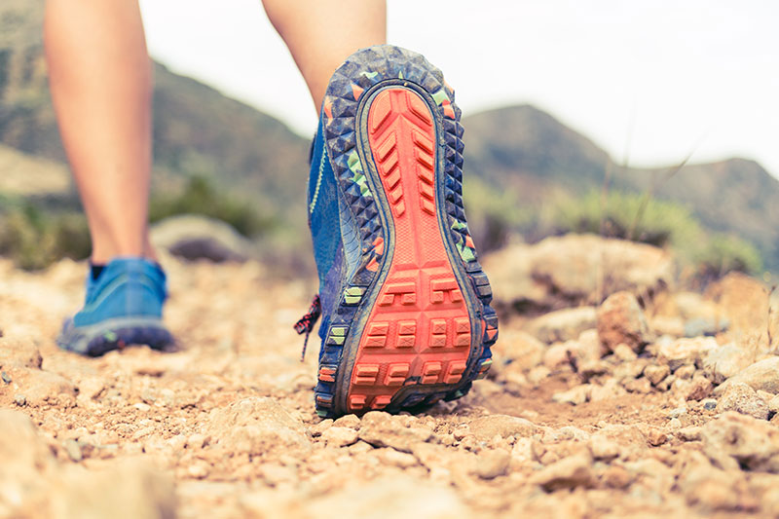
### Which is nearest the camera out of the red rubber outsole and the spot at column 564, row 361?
The red rubber outsole.

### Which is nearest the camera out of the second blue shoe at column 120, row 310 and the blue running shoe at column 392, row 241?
The blue running shoe.

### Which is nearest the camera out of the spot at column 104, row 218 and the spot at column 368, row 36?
The spot at column 368, row 36.

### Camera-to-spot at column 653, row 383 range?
25.4 in.

